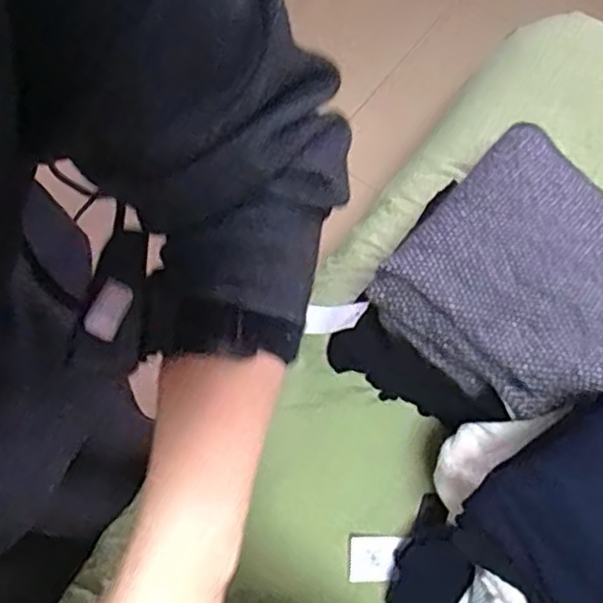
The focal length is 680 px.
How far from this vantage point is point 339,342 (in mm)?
828

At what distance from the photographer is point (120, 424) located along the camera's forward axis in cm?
69.5

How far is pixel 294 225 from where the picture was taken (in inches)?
11.92

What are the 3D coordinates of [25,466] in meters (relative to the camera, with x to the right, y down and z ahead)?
(-0.211, 0.125, 0.511)

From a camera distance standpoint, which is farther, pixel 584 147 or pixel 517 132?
pixel 584 147

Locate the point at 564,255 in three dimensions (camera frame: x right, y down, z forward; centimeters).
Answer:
(25.9, -4.7, 68.7)

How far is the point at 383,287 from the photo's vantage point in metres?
0.68

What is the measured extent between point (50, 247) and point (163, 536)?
304 millimetres

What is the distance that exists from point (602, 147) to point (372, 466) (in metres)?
0.55

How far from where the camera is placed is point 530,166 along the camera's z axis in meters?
0.73

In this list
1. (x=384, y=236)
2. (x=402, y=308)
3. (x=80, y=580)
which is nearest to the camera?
(x=402, y=308)

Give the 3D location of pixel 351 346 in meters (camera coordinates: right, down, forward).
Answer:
(0.058, 0.053, 0.824)

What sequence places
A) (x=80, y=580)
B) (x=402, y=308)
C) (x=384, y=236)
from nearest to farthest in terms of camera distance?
(x=402, y=308) → (x=80, y=580) → (x=384, y=236)

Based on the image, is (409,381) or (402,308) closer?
(402,308)

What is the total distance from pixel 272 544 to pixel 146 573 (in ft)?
1.58

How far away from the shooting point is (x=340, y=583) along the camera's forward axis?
74.8 centimetres

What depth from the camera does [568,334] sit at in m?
0.65

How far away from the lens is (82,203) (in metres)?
0.58

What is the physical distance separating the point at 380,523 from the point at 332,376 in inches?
6.94

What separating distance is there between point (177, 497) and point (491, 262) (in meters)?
0.46

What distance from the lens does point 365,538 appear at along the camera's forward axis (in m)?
0.76

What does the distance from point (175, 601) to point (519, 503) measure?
0.33 metres
